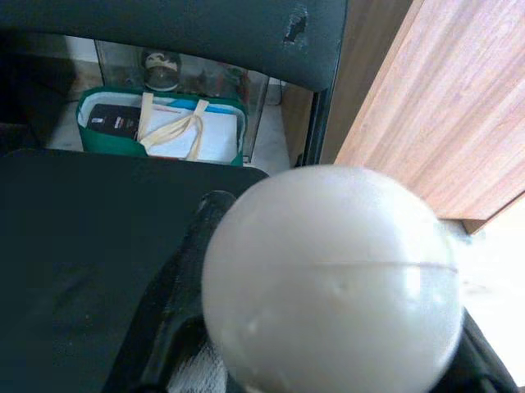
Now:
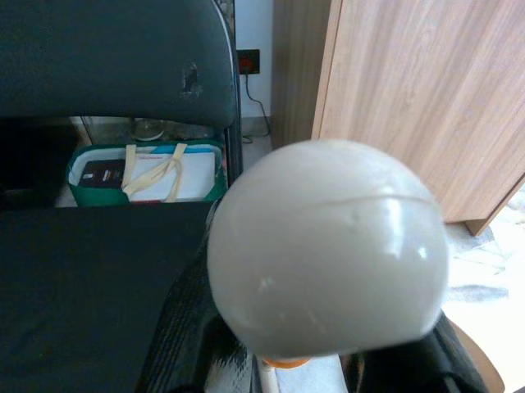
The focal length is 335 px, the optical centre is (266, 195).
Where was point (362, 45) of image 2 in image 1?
[442, 25]
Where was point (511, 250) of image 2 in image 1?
[501, 252]
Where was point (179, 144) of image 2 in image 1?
[201, 100]
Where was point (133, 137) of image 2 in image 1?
[145, 84]
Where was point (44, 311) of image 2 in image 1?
[84, 267]
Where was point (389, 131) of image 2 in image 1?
[432, 121]
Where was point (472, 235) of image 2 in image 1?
[468, 234]
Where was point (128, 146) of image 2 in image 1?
[144, 93]
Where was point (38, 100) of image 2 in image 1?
[113, 20]
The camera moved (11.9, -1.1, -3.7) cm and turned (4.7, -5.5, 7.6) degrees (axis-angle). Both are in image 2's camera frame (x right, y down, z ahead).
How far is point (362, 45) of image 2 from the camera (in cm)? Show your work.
In image 1: (442, 25)
Lens distortion: small
Corrected for the turn = (442, 25) rotated by (-4.7, 5.5, -7.6) degrees = (454, 27)
Shift in x = 454 - 362 = 92 px
Pixels from centre = 454 - 266 = 188 px
Depth = (focal length * move right - pixels from centre * move ahead) / shift = (335 * 11.9 - 188 * (-3.7)) / 92 = (3986.5 - (-695.6)) / 92 = 4682.1 / 92 = 50.9 cm
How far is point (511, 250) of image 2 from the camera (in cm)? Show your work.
In image 1: (501, 252)
Lens distortion: small
Corrected for the turn = (501, 252) rotated by (-4.7, 5.5, -7.6) degrees = (565, 249)
Shift in x = 565 - 511 = 54 px
Pixels from centre = 565 - 266 = 299 px
Depth = (focal length * move right - pixels from centre * move ahead) / shift = (335 * 11.9 - 299 * (-3.7)) / 54 = (3986.5 - (-1106.3)) / 54 = 5092.8 / 54 = 94.3 cm
